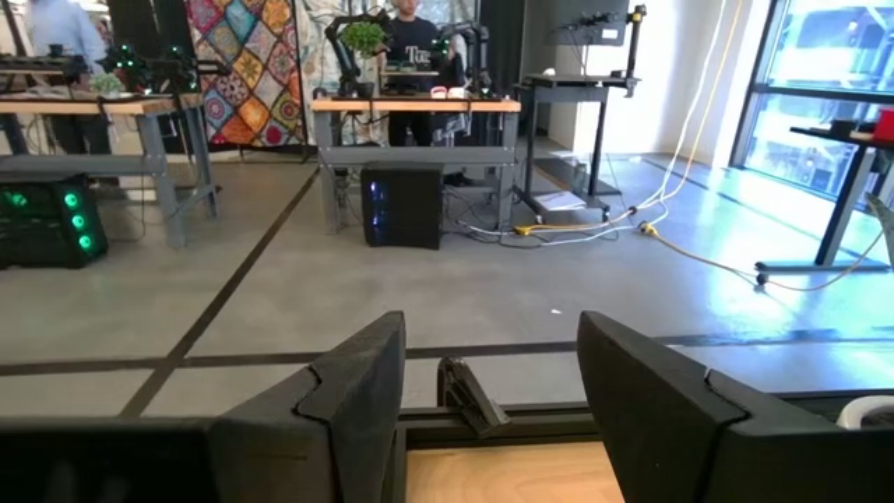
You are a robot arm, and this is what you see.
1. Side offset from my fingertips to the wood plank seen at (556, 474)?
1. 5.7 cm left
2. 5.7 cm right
2. 5.7 cm right
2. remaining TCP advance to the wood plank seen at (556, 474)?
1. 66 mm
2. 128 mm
2. 128 mm
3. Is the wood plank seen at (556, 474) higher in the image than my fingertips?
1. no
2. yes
1. no
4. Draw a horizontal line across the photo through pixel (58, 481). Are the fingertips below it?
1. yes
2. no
2. no
